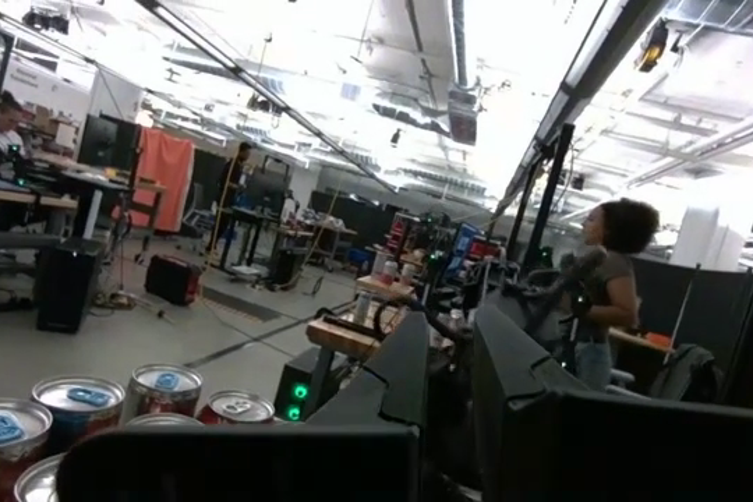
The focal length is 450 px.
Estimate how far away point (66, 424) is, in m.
0.272
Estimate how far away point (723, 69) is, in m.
3.293
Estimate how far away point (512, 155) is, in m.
5.560
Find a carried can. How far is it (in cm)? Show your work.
Pixel: (236, 406)
Opposite edges: (204, 407), (274, 407)
Apparent size = 274 − 204 = 70 px
Actual size ≈ 5.6 cm
Distance from the camera = focal length × actual size ÷ apparent size = 450 × 5.6 ÷ 70 = 36.0 cm
